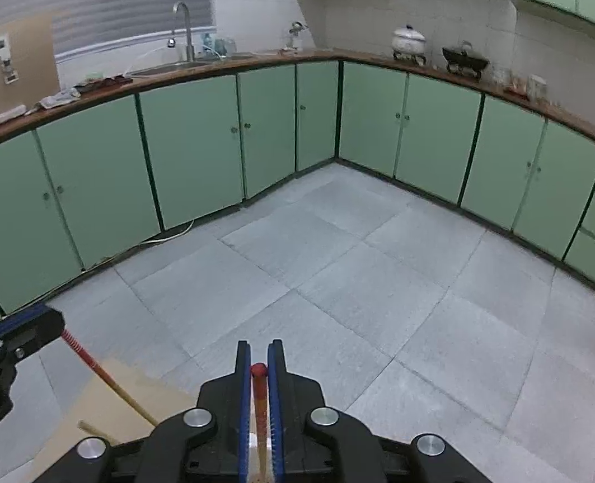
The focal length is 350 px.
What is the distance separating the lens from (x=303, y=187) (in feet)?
6.971

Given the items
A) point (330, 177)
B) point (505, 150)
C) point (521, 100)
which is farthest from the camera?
point (330, 177)

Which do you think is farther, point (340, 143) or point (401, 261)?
point (340, 143)

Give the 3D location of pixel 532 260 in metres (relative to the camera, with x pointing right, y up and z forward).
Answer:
(1.345, -0.085, 1.625)

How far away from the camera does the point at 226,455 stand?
0.068 metres

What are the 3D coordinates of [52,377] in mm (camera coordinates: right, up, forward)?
(-874, -488, 935)

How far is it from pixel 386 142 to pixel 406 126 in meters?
0.196

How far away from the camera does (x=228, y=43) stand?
1.892 metres

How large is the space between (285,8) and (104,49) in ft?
4.559

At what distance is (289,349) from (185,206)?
2.918ft

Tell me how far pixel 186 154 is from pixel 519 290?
1.730 meters

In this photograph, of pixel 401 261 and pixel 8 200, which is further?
pixel 401 261

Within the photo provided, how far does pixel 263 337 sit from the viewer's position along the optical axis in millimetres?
1191

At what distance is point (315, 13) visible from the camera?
7.748 ft

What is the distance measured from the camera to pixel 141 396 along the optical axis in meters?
0.450

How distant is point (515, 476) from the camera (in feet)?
2.405

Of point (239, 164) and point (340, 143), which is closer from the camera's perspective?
point (239, 164)

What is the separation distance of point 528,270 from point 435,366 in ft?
3.059

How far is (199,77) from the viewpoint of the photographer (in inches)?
53.55

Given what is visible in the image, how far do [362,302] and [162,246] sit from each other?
3.206ft

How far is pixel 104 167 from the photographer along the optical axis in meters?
1.222

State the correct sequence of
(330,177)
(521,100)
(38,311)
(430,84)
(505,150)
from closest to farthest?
(38,311), (521,100), (505,150), (430,84), (330,177)

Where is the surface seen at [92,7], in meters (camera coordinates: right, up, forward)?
(-1.005, 1.251, 1.233)
